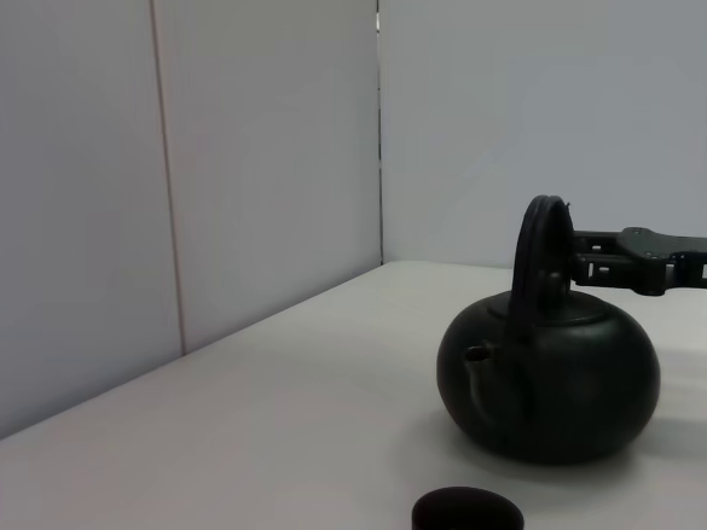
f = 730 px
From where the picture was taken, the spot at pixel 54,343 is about 0.54 meters away.
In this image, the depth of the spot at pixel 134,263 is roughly 0.60 meters.
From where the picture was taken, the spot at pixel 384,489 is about 0.42 meters away.
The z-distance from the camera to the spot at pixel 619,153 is 0.84 meters.
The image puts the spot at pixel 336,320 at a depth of 0.74 meters.
